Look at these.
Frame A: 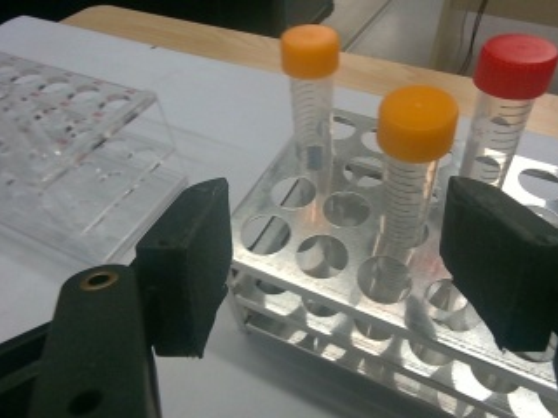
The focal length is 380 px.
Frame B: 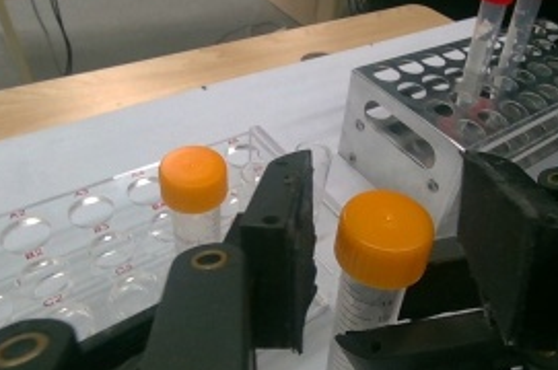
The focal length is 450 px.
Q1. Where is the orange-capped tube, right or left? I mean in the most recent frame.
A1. left

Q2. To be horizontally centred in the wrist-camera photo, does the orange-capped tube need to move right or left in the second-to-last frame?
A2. left

